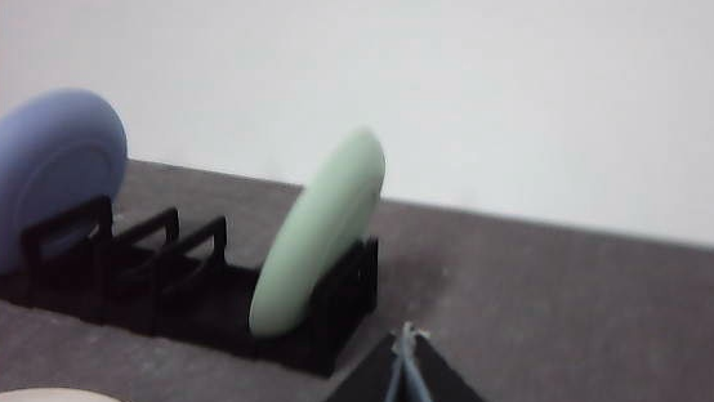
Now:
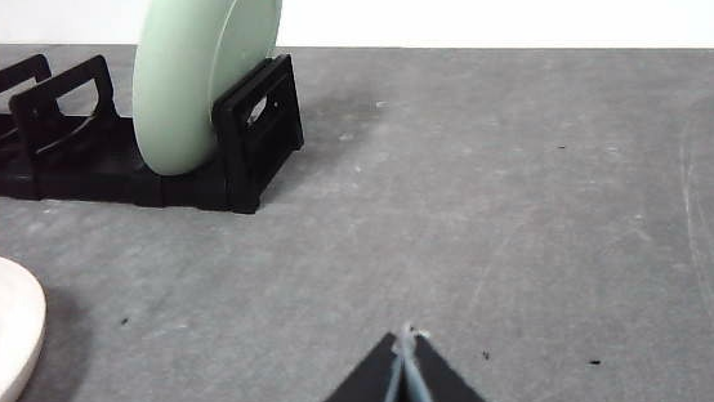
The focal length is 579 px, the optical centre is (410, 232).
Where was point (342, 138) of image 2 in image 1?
[409, 306]
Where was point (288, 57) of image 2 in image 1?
[375, 241]
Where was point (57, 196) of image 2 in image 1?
[167, 336]
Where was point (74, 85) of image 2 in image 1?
[197, 242]
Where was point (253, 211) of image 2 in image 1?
[328, 376]
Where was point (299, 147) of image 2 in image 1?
[372, 311]
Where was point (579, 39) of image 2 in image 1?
[633, 226]
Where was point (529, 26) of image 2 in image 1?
[587, 209]
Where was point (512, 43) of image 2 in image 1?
[570, 220]
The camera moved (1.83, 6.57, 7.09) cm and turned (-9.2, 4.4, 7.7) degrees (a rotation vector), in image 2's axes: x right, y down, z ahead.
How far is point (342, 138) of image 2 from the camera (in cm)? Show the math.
Match in image 1: (409, 306)
Lens distortion: small
Without the rotation = (409, 306) rotated by (9.2, -4.4, -7.7) degrees = (368, 215)
Disparity in y = 215 - 138 = 77 px
Pixels from centre = 215 - 232 = -17 px
Depth = (focal length * move down - pixels from centre * move ahead) / disparity = (579 * 6.57 - (-17) * 7.09) / 77 = (3804.03 - (-120.53)) / 77 = 3924.56 / 77 = 51.0 cm
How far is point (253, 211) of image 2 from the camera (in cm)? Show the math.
Match in image 1: (328, 376)
Lens distortion: small
Without the rotation = (328, 376) rotated by (9.2, -4.4, -7.7) degrees = (299, 294)
Disparity in y = 294 - 211 = 83 px
Pixels from centre = 294 - 232 = 62 px
Depth = (focal length * move down - pixels from centre * move ahead) / disparity = (579 * 6.57 - 62 * 7.09) / 83 = (3804.03 - 439.58) / 83 = 3364.45 / 83 = 40.5 cm
